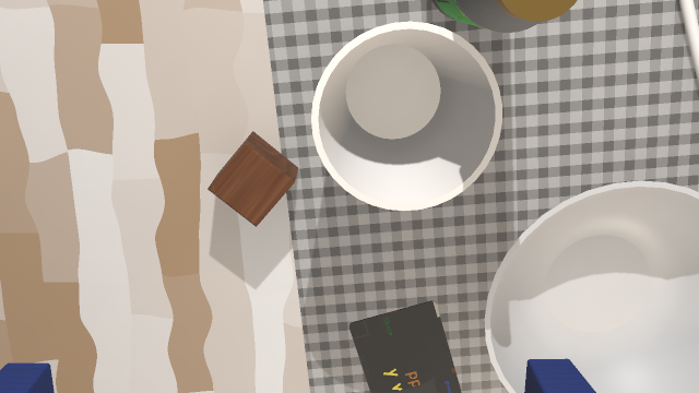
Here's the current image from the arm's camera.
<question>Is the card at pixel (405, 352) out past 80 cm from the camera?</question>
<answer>No</answer>
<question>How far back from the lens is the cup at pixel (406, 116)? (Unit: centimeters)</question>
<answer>37.1 cm</answer>
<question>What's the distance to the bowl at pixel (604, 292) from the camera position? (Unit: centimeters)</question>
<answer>40.3 cm</answer>
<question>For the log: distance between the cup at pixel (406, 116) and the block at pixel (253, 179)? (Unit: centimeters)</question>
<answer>8.9 cm</answer>
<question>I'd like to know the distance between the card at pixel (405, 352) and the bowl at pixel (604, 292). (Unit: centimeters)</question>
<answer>12.2 cm</answer>
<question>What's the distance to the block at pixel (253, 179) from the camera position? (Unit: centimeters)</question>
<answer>35.1 cm</answer>
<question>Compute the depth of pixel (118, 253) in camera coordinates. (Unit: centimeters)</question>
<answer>39.7 cm</answer>
